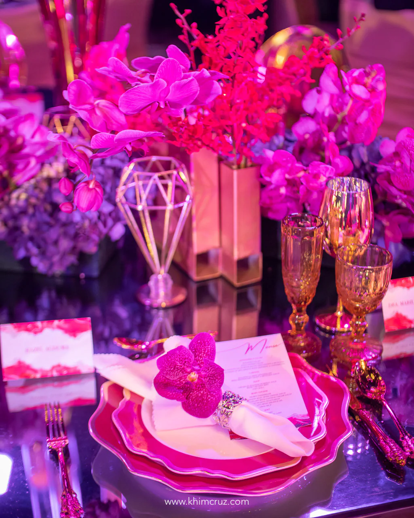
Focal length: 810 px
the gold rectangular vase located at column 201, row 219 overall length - 21.1 cm
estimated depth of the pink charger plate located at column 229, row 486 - 90.9 cm
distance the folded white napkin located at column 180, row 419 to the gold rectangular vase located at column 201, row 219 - 41.9 cm
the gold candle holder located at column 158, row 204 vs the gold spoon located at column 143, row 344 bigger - the gold candle holder
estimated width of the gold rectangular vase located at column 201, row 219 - 5.2 cm
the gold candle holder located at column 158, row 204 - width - 9.6 cm
